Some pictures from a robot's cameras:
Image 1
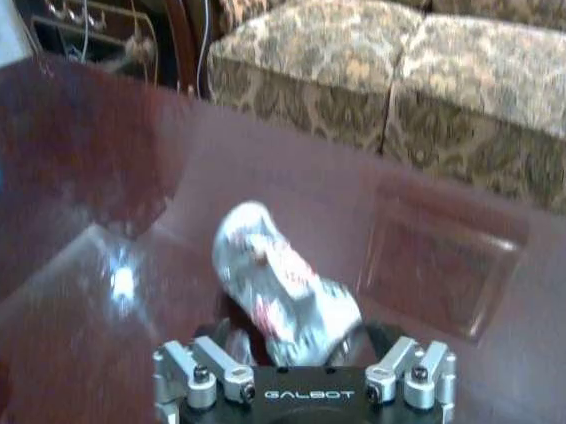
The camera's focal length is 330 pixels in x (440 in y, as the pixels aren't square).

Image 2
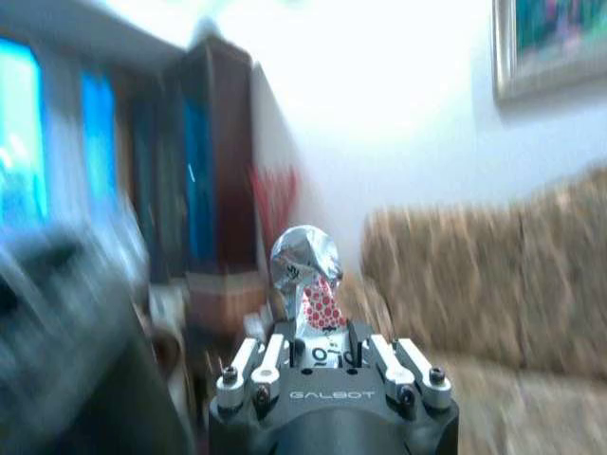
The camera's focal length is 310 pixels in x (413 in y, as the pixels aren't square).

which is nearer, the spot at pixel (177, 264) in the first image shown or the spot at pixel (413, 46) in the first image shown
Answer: The spot at pixel (177, 264) in the first image shown
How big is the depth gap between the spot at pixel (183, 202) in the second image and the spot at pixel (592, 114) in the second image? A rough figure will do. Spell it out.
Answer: One hundred seventeen centimetres
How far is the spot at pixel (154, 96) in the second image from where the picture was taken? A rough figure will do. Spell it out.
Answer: Two hundred forty centimetres
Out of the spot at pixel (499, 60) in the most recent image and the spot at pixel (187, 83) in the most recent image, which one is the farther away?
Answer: The spot at pixel (187, 83) in the most recent image
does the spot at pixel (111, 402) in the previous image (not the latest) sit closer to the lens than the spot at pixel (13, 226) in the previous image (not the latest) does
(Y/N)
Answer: Y
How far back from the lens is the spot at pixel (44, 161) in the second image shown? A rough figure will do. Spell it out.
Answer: Two hundred forty-six centimetres
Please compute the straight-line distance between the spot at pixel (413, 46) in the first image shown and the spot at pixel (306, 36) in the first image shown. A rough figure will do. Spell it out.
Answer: Twenty-nine centimetres
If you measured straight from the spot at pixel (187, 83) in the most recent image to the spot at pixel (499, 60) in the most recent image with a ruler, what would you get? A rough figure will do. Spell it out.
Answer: One hundred eighty-one centimetres
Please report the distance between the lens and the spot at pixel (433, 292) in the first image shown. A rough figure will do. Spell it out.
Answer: Thirty centimetres
